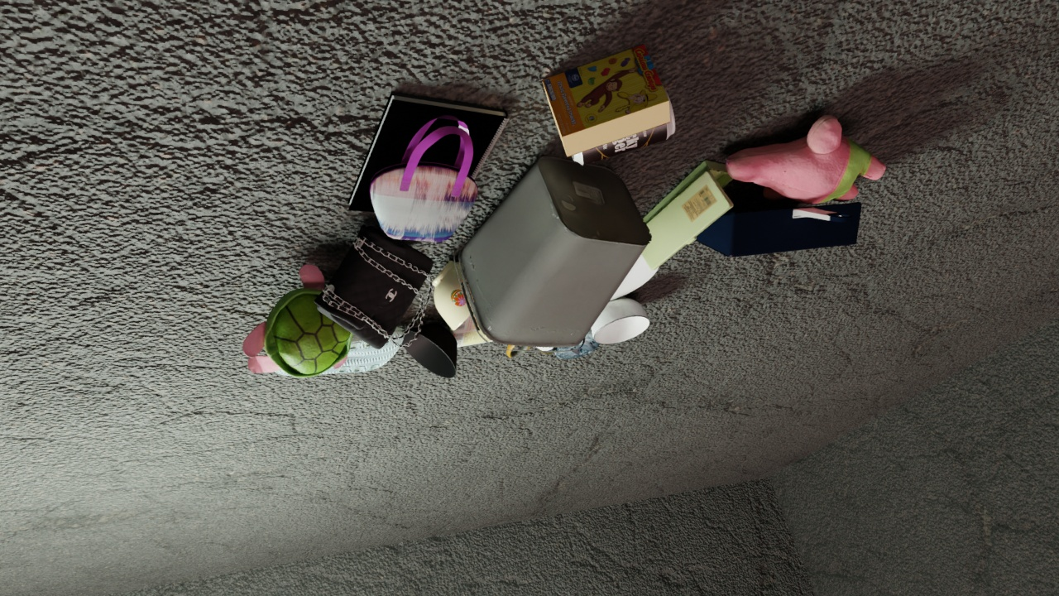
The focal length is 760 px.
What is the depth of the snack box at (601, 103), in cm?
88.9
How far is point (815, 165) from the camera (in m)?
1.084
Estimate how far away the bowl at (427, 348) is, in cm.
136.3
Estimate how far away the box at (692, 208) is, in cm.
119.7
